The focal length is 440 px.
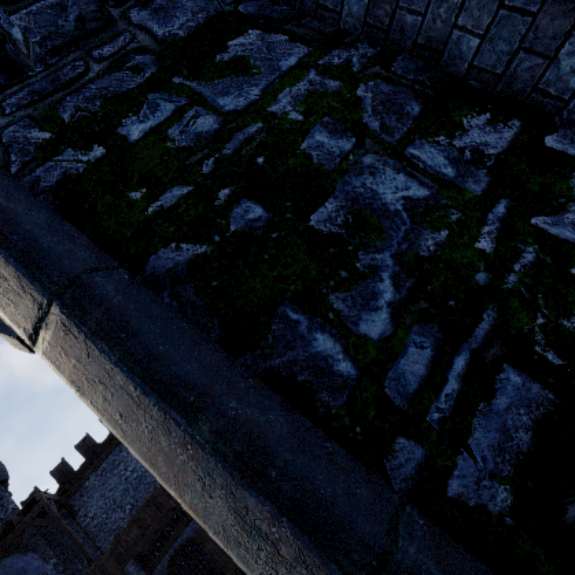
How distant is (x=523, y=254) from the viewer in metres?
2.16

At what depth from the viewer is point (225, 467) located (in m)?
1.40

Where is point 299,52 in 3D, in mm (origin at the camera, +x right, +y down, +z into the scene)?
(80, -1561, 2773)

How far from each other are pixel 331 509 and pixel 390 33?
274 cm

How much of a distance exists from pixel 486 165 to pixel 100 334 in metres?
2.09

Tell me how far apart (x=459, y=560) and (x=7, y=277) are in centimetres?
181

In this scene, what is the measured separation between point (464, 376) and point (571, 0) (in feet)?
6.28

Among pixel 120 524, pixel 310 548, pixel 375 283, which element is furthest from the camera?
pixel 120 524

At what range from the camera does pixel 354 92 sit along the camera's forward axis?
103 inches

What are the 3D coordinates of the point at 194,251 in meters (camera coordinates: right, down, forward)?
(-0.44, -0.17, 2.00)

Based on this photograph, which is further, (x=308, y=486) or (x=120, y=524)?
(x=120, y=524)

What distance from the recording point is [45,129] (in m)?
2.24

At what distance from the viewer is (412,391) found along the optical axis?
1.81 meters

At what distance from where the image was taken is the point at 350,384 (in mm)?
1800

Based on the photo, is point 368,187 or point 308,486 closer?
point 308,486

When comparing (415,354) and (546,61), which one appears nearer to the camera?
(415,354)

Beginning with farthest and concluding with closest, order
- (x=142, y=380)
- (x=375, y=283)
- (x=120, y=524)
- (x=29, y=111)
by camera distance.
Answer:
(x=120, y=524)
(x=29, y=111)
(x=375, y=283)
(x=142, y=380)

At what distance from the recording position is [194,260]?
1.98 metres

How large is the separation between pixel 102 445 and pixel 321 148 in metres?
30.0

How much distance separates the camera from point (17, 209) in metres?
1.77

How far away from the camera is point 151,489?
26.3 meters

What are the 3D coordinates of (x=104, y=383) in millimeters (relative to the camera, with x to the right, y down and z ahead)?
(-649, 334, 1533)

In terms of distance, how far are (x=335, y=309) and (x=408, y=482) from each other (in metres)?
0.66
